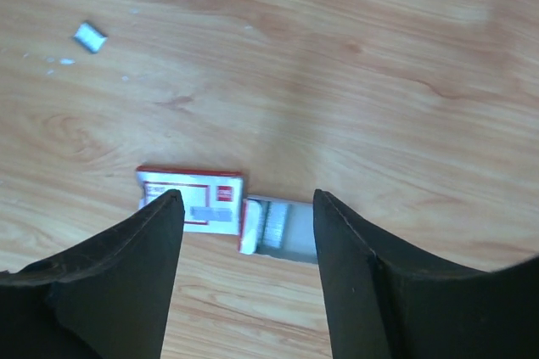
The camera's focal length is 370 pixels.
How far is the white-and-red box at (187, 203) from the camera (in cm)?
23.9
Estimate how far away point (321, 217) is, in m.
0.13
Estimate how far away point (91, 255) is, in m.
0.08
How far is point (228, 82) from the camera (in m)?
0.22
